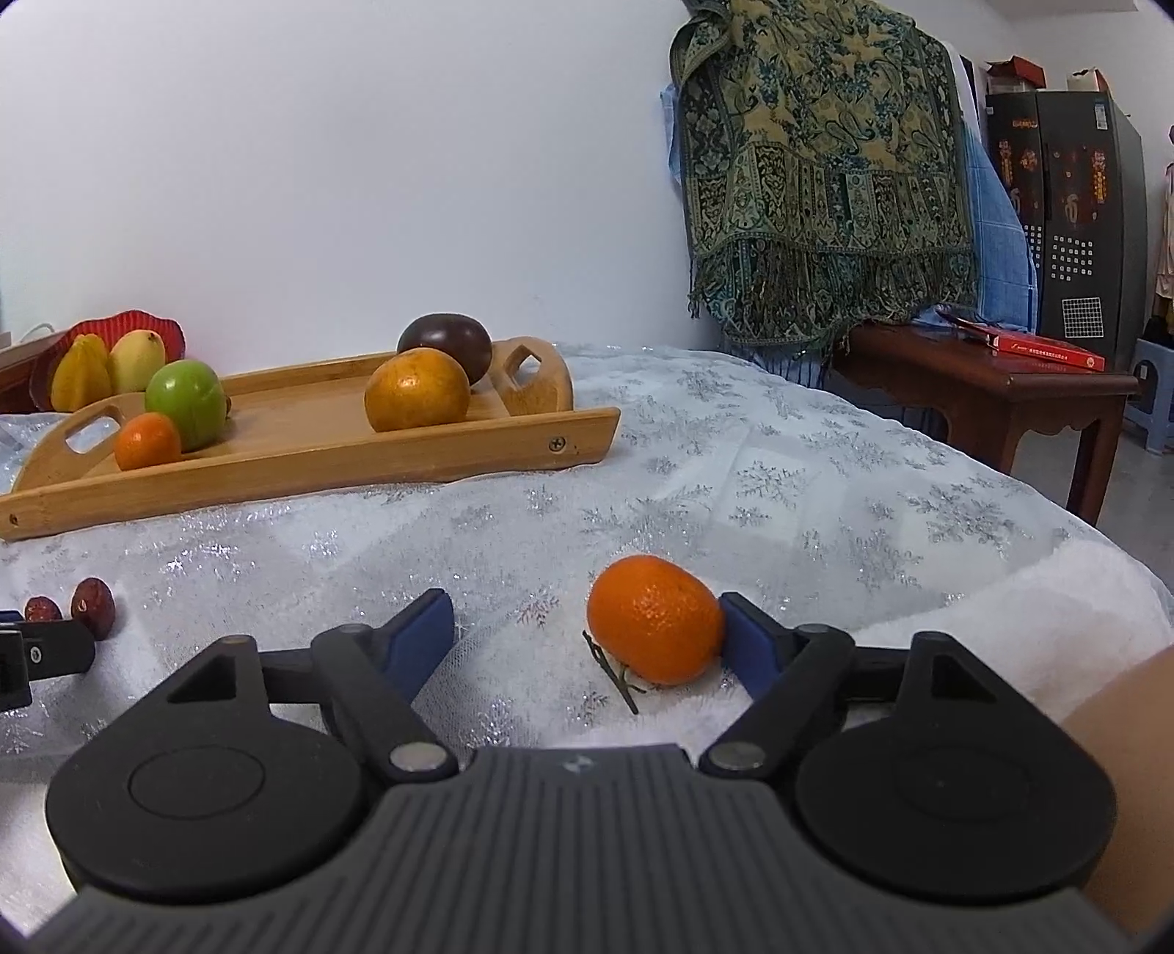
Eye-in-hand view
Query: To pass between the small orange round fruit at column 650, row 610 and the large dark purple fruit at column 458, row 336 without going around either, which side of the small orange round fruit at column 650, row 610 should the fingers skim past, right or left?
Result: left
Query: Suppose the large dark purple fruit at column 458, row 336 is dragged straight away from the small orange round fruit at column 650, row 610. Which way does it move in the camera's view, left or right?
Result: left
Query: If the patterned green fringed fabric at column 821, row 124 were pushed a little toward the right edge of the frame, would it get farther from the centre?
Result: yes
